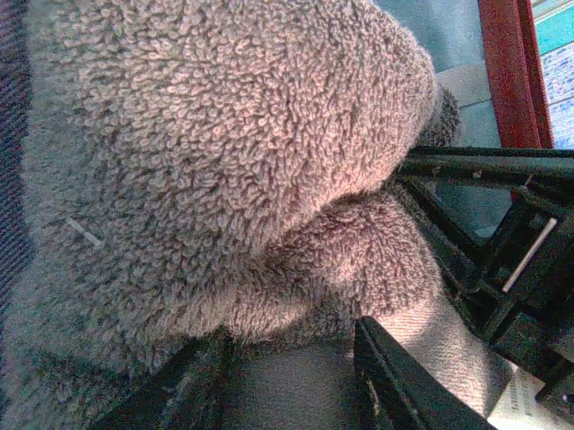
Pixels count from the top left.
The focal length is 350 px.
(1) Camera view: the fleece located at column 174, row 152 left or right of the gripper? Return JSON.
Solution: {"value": "left"}
